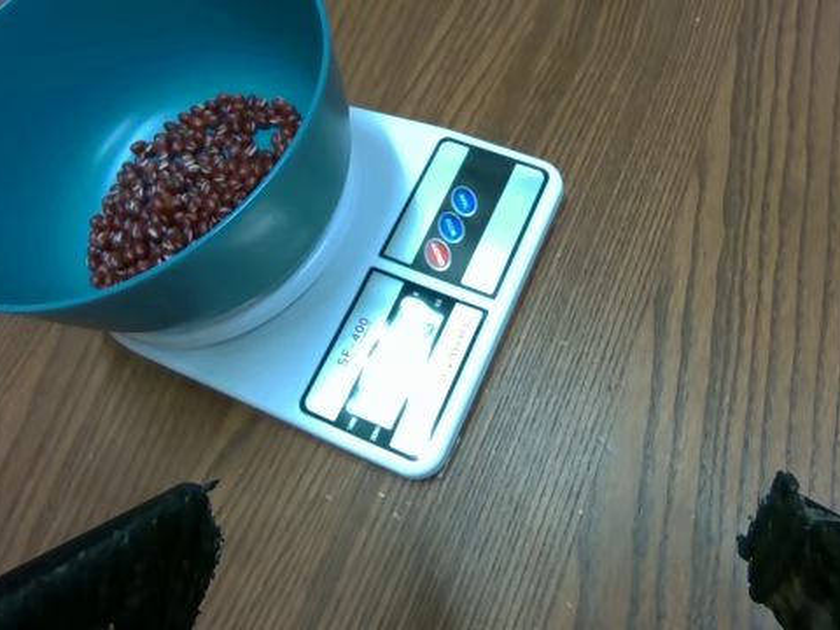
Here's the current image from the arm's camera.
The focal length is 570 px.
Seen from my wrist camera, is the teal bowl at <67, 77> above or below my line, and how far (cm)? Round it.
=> Up by 6 cm
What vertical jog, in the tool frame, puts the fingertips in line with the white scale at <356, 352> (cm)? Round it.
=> Down by 4 cm
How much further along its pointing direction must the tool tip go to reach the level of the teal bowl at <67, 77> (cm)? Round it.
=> Roughly 20 cm
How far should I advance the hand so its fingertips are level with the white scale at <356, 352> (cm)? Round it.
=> Roughly 13 cm
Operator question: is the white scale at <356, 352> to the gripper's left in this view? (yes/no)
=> Yes
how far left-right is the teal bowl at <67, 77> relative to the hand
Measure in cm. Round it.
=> Left by 19 cm
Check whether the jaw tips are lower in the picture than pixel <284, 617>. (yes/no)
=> No
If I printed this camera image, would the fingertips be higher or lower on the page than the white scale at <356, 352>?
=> Lower
